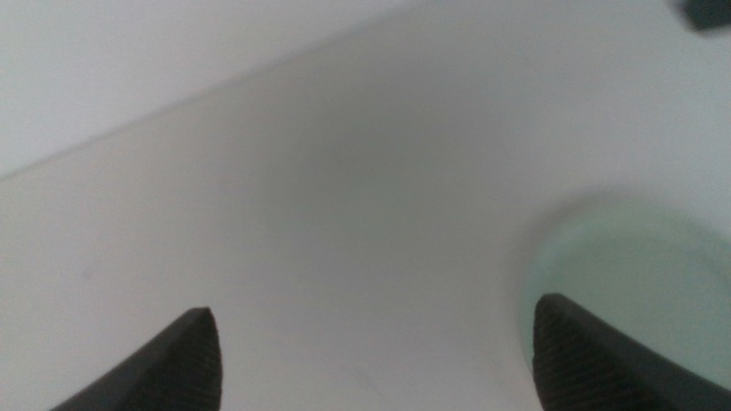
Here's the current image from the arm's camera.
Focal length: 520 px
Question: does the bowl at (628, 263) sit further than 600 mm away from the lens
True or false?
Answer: False.

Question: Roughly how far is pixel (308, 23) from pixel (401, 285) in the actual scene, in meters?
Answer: Approx. 0.30 m.

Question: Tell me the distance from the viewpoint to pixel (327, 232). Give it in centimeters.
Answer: Approx. 48 cm.

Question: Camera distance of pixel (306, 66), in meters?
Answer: Approx. 0.59 m.

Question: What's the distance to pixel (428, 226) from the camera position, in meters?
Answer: Approx. 0.47 m.

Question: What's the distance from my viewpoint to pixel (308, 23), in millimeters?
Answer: Approx. 557 mm.

